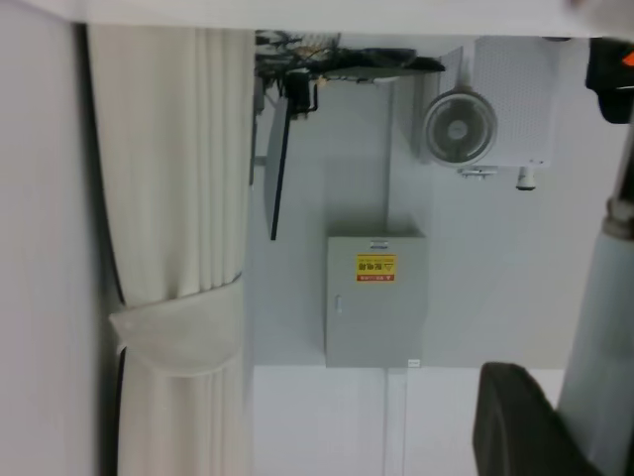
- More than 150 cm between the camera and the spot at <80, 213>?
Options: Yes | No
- No
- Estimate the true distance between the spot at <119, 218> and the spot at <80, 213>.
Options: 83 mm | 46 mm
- 46 mm
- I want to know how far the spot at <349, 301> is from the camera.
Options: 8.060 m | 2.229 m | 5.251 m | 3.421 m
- 3.421 m
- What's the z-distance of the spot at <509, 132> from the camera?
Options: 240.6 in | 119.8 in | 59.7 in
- 119.8 in
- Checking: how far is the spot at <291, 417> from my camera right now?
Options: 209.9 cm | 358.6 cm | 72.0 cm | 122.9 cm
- 358.6 cm
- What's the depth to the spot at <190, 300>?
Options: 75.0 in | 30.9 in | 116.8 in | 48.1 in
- 30.9 in
